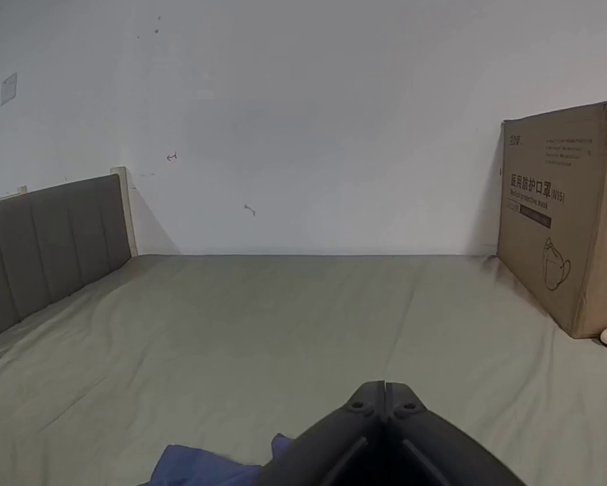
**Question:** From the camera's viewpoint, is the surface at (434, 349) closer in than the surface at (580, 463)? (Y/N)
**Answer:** N

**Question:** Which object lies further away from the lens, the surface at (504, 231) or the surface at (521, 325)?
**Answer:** the surface at (504, 231)

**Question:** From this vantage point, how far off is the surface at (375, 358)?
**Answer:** 56.5 cm

